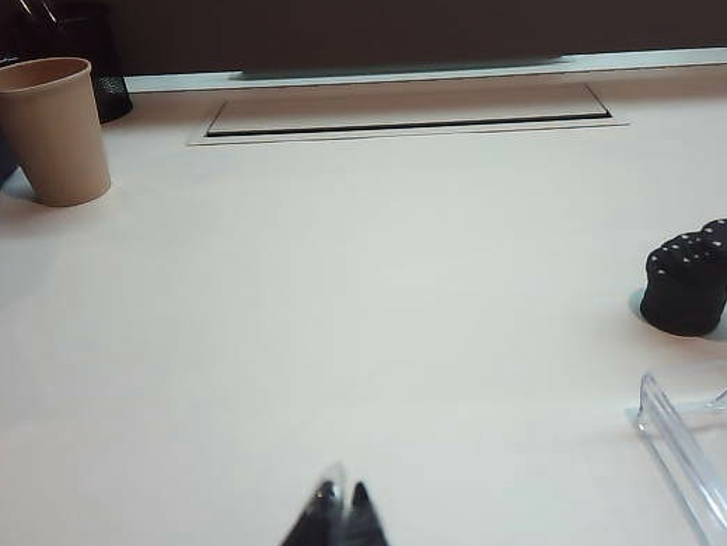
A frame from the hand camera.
Is it point x=271, y=172 or point x=559, y=438 that's farther from the camera? Format: JSON
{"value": "point x=271, y=172"}
distance from camera to the paper cup at x=48, y=129? (Unit: centimeters) Format: JSON
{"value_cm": 45.3}
Estimate the distance that separates the paper cup at x=48, y=129 and point x=559, y=438. (Unit: centimeters) Format: JSON
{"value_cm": 39.1}
